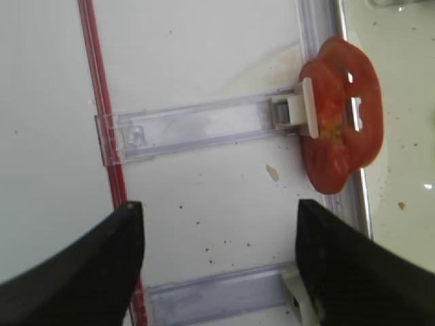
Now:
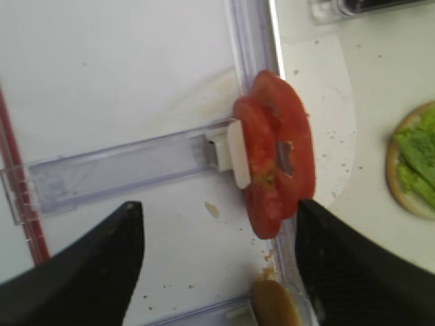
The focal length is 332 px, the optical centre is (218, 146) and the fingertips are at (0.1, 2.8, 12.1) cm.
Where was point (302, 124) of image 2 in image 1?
[372, 79]
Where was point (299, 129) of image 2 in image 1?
[369, 84]
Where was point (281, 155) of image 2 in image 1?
[349, 111]
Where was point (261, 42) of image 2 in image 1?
[325, 19]
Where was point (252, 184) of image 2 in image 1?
[319, 139]
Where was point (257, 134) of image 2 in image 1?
[328, 88]
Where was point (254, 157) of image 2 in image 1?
[324, 111]
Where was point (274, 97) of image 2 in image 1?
[343, 58]
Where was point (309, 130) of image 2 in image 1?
[378, 85]
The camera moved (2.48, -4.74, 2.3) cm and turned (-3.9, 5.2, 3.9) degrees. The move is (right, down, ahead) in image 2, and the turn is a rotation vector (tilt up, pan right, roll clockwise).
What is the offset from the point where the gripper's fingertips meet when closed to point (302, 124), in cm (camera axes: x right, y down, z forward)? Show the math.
Same point in image 1: (372, 79)
Lens distortion: small
With the camera's turn undone = (372, 79) rotated by (3.9, -5.2, -3.9) degrees = (334, 49)
Parallax in y = 49 − 124 = -75 px
Pixels from centre = 49 − 146 = -97 px
Depth = (focal length × move down − pixels from centre × move ahead) / parallax = (332 × (-4.74) − (-97) × 2.3) / (-75) = (-1573.68 − (-223.1)) / (-75) = -1350.58 / (-75) = 18.0 cm
Right of the camera = (x − centre x) × depth / focal length = (302 − 218) × 18.0 / 332 = 4.6 cm
Down from the camera = (y − centre y) × depth / focal length = (124 − 146) × 18.0 / 332 = -1.2 cm
Offset = (right, down, depth) − fingertips = (4.6, -1.2, 18.0) − (0.1, 2.8, 12.1) = (4.5, -4.0, 5.9) cm
Between the fingers? no
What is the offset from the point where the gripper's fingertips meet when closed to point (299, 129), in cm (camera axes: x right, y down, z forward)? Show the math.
Same point in image 1: (369, 84)
Lens distortion: small
With the camera's turn undone = (369, 84) rotated by (3.9, -5.2, -3.9) degrees = (331, 54)
Parallax in y = 54 − 129 = -75 px
Pixels from centre = 54 − 146 = -92 px
Depth = (focal length × move down − pixels from centre × move ahead) / parallax = (332 × (-4.74) − (-92) × 2.3) / (-75) = (-1573.68 − (-211.6)) / (-75) = -1362.08 / (-75) = 18.2 cm
Right of the camera = (x − centre x) × depth / focal length = (299 − 218) × 18.2 / 332 = 4.4 cm
Down from the camera = (y − centre y) × depth / focal length = (129 − 146) × 18.2 / 332 = -0.9 cm
Offset = (right, down, depth) − fingertips = (4.4, -0.9, 18.2) − (0.1, 2.8, 12.1) = (4.3, -3.7, 6.1) cm
Between the fingers? no
